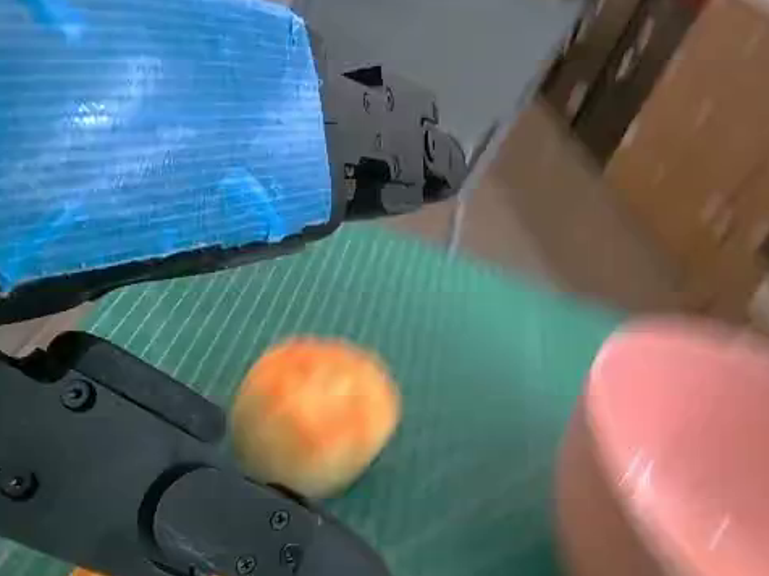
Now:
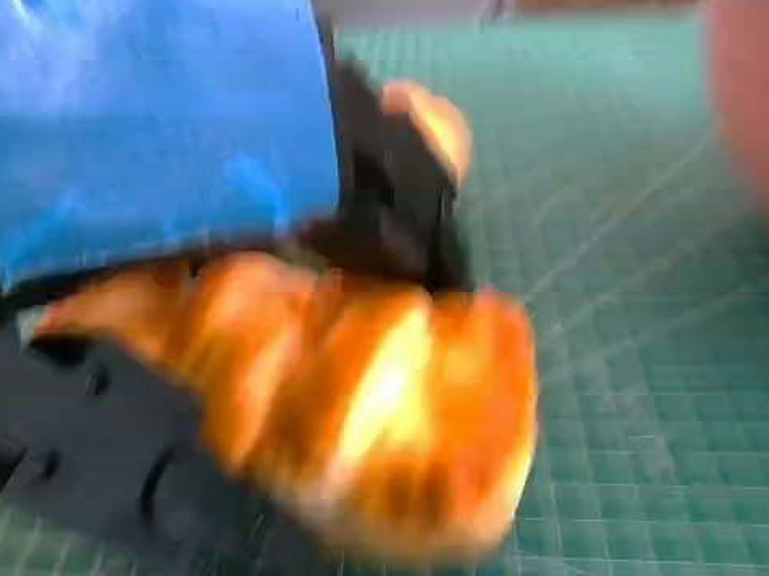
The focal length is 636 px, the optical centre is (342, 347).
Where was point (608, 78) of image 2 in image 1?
[515, 356]
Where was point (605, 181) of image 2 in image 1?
[479, 462]
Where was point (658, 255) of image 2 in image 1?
[491, 547]
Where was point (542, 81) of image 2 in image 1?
[469, 339]
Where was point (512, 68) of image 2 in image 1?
[453, 316]
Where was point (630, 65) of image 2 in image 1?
[535, 348]
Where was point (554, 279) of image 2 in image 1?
[418, 545]
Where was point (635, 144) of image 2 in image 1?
[511, 433]
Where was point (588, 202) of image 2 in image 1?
[462, 479]
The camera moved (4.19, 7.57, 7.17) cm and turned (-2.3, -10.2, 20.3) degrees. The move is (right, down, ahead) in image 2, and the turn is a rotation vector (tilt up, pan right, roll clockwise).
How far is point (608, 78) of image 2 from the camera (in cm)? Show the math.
Match in image 1: (515, 356)
Lens distortion: small
Corrected for the turn = (515, 356) rotated by (2.3, 10.2, -20.3) degrees = (629, 245)
Parallax in y = 245 − 78 = 167 px
Pixels from centre = 245 − 347 = -102 px
Depth = (focal length × move down − pixels from centre × move ahead) ÷ parallax = (636 × 7.57 − (-102) × 7.17) ÷ 167 = (4814.52 − (-731.34)) ÷ 167 = 5545.86 ÷ 167 = 33.2 cm
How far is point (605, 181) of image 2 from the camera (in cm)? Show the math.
Match in image 1: (479, 462)
Lens distortion: small
Corrected for the turn = (479, 462) rotated by (2.3, 10.2, -20.3) degrees = (630, 364)
Parallax in y = 364 − 181 = 183 px
Pixels from centre = 364 − 347 = 17 px
Depth = (focal length × move down − pixels from centre × move ahead) ÷ parallax = (636 × 7.57 − 17 × 7.17) ÷ 183 = (4814.52 − 121.89) ÷ 183 = 4692.63 ÷ 183 = 25.6 cm
